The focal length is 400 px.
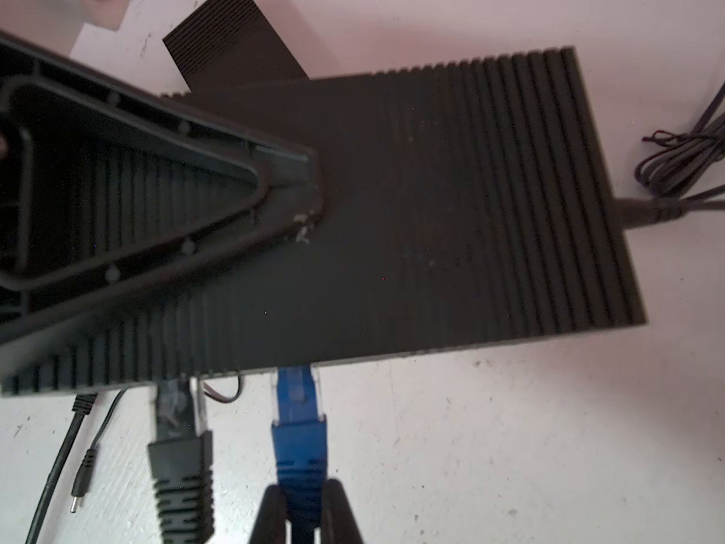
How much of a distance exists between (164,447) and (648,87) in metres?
0.27

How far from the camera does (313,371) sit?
9.0 cm

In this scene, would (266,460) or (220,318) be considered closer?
(220,318)

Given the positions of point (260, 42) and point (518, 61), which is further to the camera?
point (260, 42)

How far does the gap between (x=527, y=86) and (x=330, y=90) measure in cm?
4.8

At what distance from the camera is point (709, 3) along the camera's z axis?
0.23 metres

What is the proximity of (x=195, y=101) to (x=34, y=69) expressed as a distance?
0.03 meters

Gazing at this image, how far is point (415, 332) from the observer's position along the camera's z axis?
8.9cm

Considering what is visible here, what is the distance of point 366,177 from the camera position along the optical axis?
0.309ft

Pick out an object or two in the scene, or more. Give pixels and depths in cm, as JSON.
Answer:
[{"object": "black plug", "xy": [182, 475], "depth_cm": 8.4}, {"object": "switch", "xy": [458, 198], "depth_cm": 9.6}]

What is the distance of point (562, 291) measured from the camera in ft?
0.31

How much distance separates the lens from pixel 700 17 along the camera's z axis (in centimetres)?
23.3

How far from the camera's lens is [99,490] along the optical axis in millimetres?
227

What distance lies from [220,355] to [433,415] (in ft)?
0.49

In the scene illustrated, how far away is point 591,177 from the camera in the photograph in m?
0.10

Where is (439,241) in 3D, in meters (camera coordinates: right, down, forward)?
(0.016, -0.006, 0.093)

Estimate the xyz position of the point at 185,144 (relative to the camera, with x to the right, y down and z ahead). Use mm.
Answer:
(-38, -26, 81)

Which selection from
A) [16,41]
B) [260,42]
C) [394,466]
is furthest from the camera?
[260,42]
